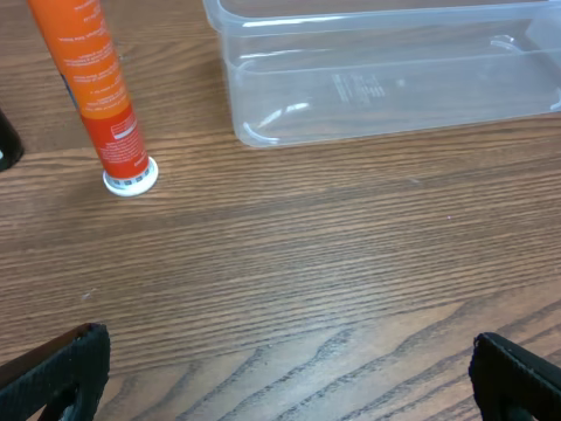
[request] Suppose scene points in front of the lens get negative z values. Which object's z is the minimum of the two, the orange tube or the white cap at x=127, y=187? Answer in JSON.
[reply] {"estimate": "the white cap"}
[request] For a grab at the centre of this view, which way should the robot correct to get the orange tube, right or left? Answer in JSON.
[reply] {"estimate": "left"}
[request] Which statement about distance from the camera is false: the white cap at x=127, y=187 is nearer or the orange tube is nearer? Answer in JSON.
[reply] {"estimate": "the white cap is nearer"}
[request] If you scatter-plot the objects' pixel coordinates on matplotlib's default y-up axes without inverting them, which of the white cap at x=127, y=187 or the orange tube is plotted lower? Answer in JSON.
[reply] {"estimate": "the orange tube"}
